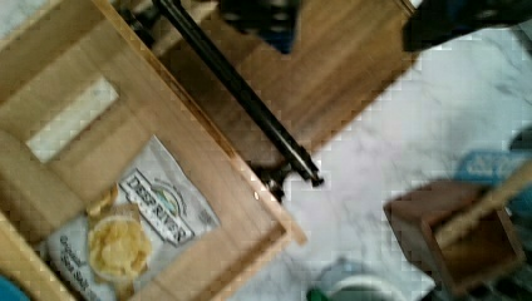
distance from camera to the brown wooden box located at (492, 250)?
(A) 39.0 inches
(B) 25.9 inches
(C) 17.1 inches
(C) 17.1 inches
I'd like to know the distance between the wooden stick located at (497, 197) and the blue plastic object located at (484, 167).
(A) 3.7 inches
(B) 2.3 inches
(A) 3.7 inches
